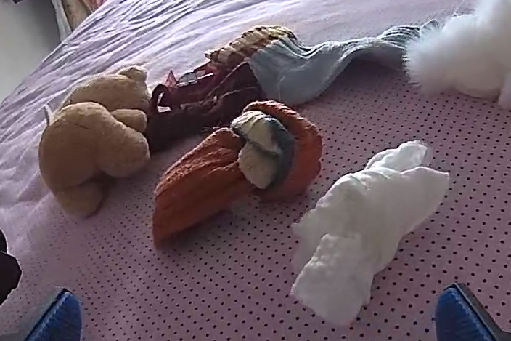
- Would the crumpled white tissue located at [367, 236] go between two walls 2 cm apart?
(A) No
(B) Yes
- (A)
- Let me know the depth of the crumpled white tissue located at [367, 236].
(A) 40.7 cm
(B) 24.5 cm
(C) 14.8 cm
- (C)
